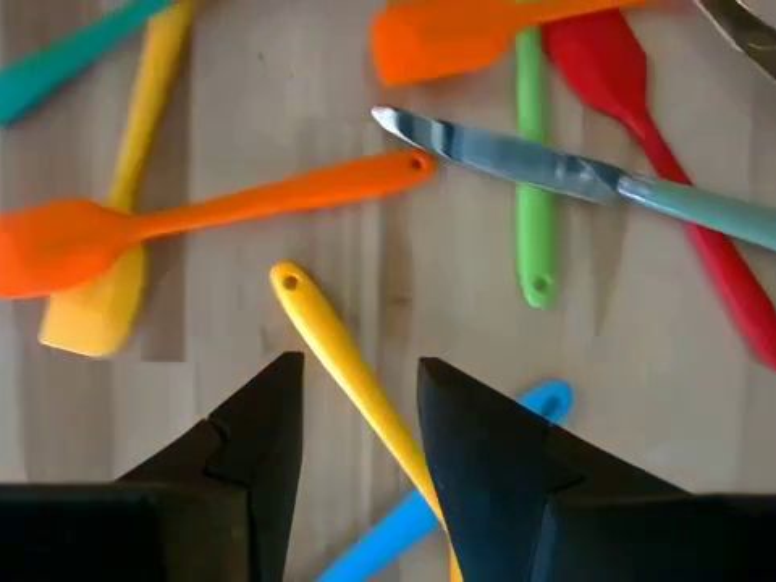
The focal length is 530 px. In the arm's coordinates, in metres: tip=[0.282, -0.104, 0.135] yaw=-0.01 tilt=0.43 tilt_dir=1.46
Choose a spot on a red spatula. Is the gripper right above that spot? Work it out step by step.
Red spatula: pixel (663, 162)
Where the gripper would land: (324, 361)
Gap right in the image: about 0.157 m
Gap up in the image: about 0.091 m
Image right, in the arm's axes = (cos(yaw), sin(yaw)) = (cos(-0.01), sin(-0.01)) = (1.000, -0.010)
Image up, in the arm's axes = (-sin(yaw), cos(yaw)) = (0.010, 1.000)
Move = gap right * image right + gap up * image up = 0.157 * (1.000, -0.010) + 0.091 * (0.010, 1.000) = (0.158, 0.089) m
Target = tip + move = (0.282, -0.104) + (0.158, 0.089) = (0.440, -0.015) m
Distance to move = sqrt(0.158^2 + 0.089^2) = 0.181 m
Lined up (within 0.02 m)? 0.181 >= 0.02, so no
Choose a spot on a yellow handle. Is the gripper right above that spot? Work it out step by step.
Yellow handle: pixel (350, 380)
Where the gripper would land: (324, 361)
Gap right in the image: about 0.011 m
Gap up in the image: about -0.009 m
Image right, in the arm's axes = (cos(yaw), sin(yaw)) = (cos(-0.01), sin(-0.01)) = (1.000, -0.010)
Image up, in the arm's axes = (-sin(yaw), cos(yaw)) = (0.010, 1.000)
Move = gap right * image right + gap up * image up = 0.011 * (1.000, -0.010) + (-0.009) * (0.010, 1.000) = (0.011, -0.009) m
Target = tip + move = (0.282, -0.104) + (0.011, -0.009) = (0.293, -0.113) m
Distance to move = sqrt(0.011^2 + (-0.009)^2) = 0.014 m
Lined up (within 0.02 m)? 0.014 < 0.02, so yes
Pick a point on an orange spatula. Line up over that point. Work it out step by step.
Orange spatula: pixel (115, 227)
Where the gripper would land: (324, 361)
Gap right in the image: about -0.091 m
Gap up in the image: about 0.058 m
Image right, in the arm's axes = (cos(yaw), sin(yaw)) = (cos(-0.01), sin(-0.01)) = (1.000, -0.010)
Image up, in the arm's axes = (-sin(yaw), cos(yaw)) = (0.010, 1.000)
Move = gap right * image right + gap up * image up = -0.091 * (1.000, -0.010) + 0.058 * (0.010, 1.000) = (-0.090, 0.059) m
Target = tip + move = (0.282, -0.104) + (-0.090, 0.059) = (0.192, -0.045) m
Distance to move = sqrt((-0.090)^2 + 0.059^2) = 0.108 m
Lined up before the move (within 0.02 m)? 0.108 >= 0.02, so no
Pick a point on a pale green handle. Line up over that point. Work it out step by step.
Pale green handle: pixel (721, 215)
Where the gripper would land: (324, 361)
Gap right in the image: about 0.177 m
Gap up in the image: about 0.064 m
Image right, in the arm's axes = (cos(yaw), sin(yaw)) = (cos(-0.01), sin(-0.01)) = (1.000, -0.010)
Image up, in the arm's axes = (-sin(yaw), cos(yaw)) = (0.010, 1.000)
Move = gap right * image right + gap up * image up = 0.177 * (1.000, -0.010) + 0.064 * (0.010, 1.000) = (0.178, 0.062) m
Target = tip + move = (0.282, -0.104) + (0.178, 0.062) = (0.460, -0.042) m
Distance to move = sqrt(0.178^2 + 0.062^2) = 0.188 m
Lined up before the move (within 0.02 m)? 0.188 >= 0.02, so no
